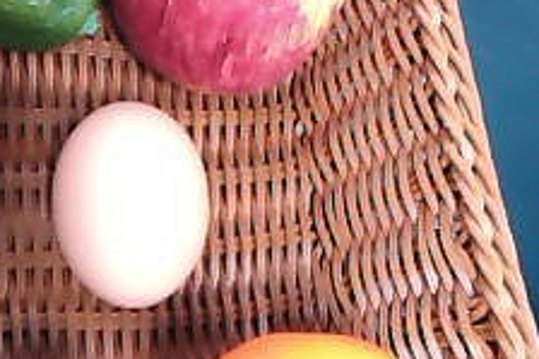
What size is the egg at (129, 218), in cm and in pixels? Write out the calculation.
True size ≈ 5.9 cm
Opposite edges: (129, 102), (129, 307)
Size in pixels = 307 - 102 = 205 px
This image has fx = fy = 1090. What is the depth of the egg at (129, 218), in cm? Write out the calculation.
Depth = focal length × true size / size in pixels = 1090 × 5.9 / 205 = 31.4 cm
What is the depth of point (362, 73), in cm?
34.5
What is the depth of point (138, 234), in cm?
29.0
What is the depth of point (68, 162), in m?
0.301
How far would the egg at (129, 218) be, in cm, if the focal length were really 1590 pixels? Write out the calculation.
Depth = focal length × true size / size in pixels = 1590 × 5.9 / 205 = 45.8 cm
